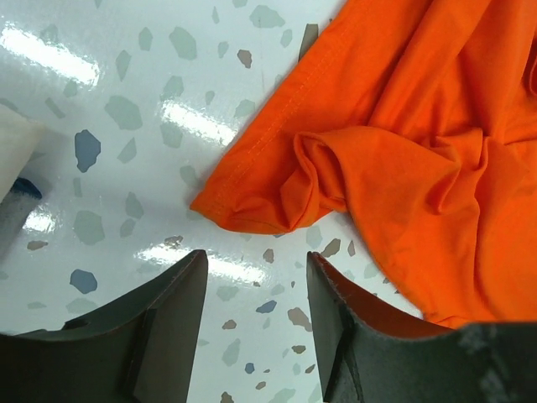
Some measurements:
Say whether the orange cloth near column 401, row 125 is less than 9 inches from the pincer tips.
=> Yep
